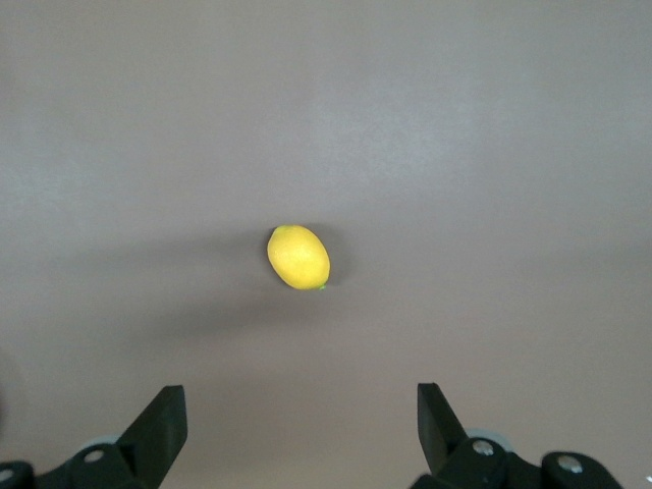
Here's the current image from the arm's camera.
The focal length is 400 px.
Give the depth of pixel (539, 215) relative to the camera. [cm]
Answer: 50 cm.
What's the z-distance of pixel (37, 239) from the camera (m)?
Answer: 0.50 m.
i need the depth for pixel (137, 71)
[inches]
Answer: 19 in.
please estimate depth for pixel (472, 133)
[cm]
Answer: 49 cm.
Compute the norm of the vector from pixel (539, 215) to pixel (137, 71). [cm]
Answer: 53 cm.
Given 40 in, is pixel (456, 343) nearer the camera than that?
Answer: Yes.
